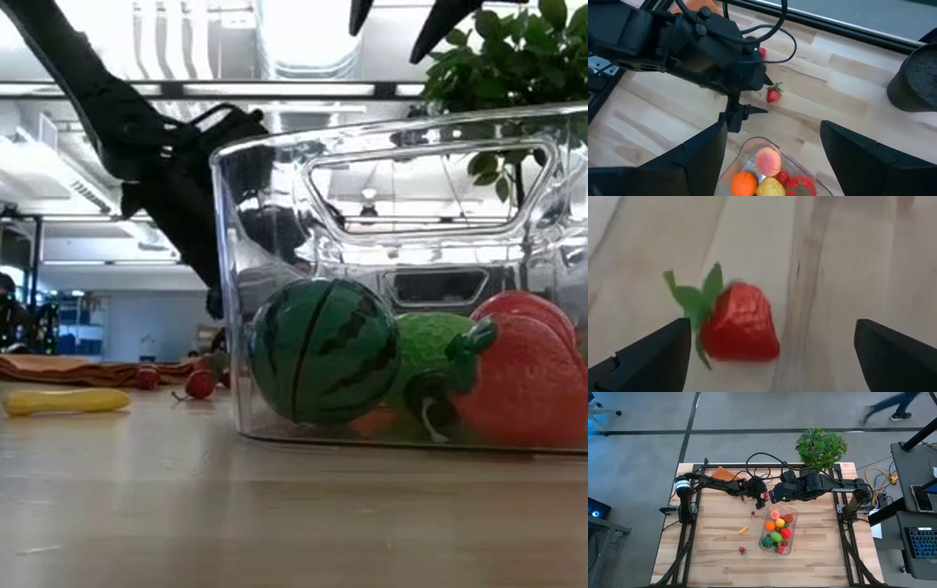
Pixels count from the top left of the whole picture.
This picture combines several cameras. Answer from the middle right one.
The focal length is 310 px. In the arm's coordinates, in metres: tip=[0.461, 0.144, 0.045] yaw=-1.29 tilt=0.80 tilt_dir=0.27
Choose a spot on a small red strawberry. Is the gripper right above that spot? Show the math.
Small red strawberry: pixel (740, 324)
Going straight down, the gripper lands at: (772, 338)
Offset right in the picture ≈ -0.012 m
Offset up in the picture ≈ 0.004 m
Picture right, in the arm's axes = (cos(yaw), sin(yaw)) = (cos(-1.29), sin(-1.29)) = (0.277, -0.961)
Picture up, in the arm's axes = (-sin(yaw), cos(yaw)) = (0.961, 0.277)
Move = offset right · picture right + offset up · picture up = -0.012 · (0.277, -0.961) + 0.004 · (0.961, 0.277) = (0.001, 0.013) m
Goal = tip + move = (0.461, 0.144) + (0.001, 0.013) = (0.462, 0.157) m
Distance to move = √(0.001² + 0.013²) = 0.013 m
Lined up (within 0.02 m)? 0.013 < 0.02, so yes
